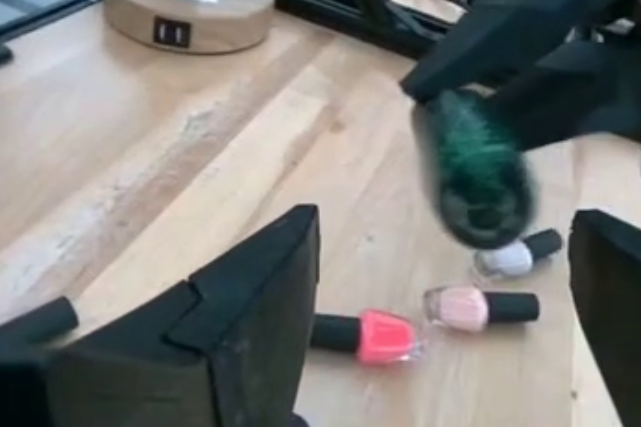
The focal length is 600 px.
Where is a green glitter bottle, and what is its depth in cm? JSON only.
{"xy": [479, 185], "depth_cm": 11.0}
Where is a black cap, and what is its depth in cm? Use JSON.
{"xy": [512, 305], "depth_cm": 31.9}
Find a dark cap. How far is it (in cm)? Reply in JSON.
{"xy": [545, 243], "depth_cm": 36.7}
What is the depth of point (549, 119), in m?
0.153
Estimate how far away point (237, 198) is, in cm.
35.2
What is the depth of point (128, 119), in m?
0.388
